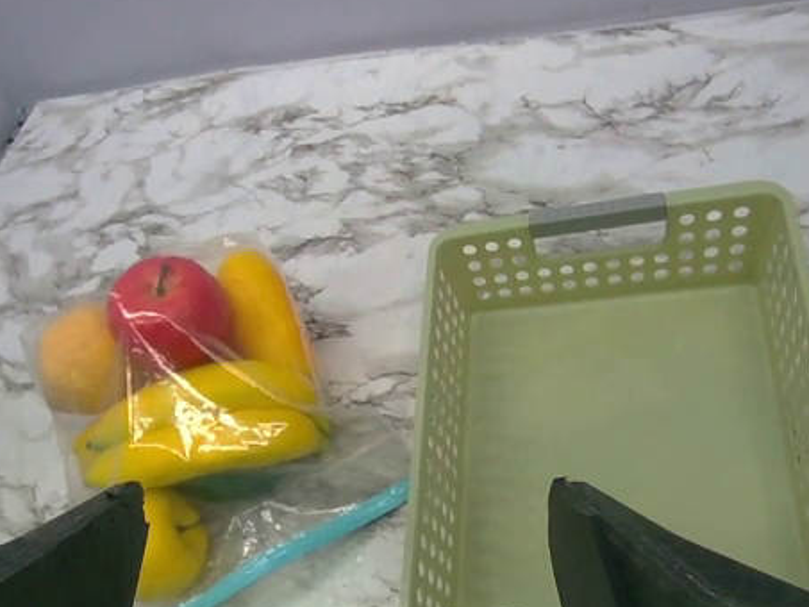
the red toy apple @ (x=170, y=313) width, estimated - 7.2 centimetres
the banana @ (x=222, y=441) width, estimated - 3.5 centimetres
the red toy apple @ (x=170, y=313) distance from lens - 43.0 centimetres
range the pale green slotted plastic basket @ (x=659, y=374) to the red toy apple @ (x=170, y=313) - 31.2 centimetres
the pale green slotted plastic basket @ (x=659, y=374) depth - 44.9 centimetres
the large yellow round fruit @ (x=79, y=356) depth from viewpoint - 46.3 centimetres
